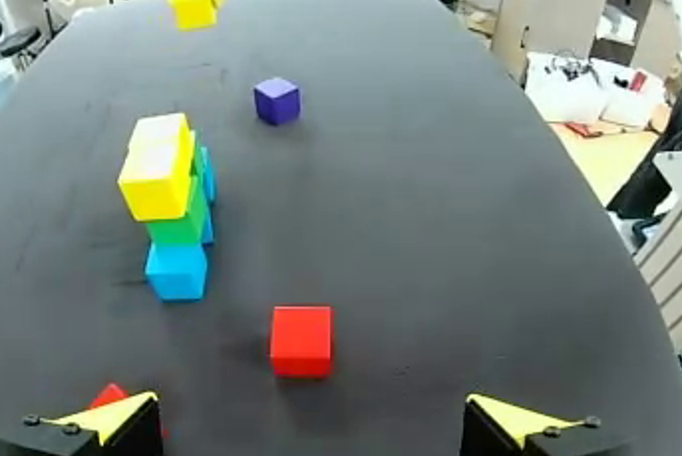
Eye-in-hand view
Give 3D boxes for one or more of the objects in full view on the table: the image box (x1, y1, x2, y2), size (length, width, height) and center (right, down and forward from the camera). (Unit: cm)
red cube: [270, 307, 332, 378]; [3.0, 2.9, 2.7]; [-2.2, 6.5, 22.3] cm

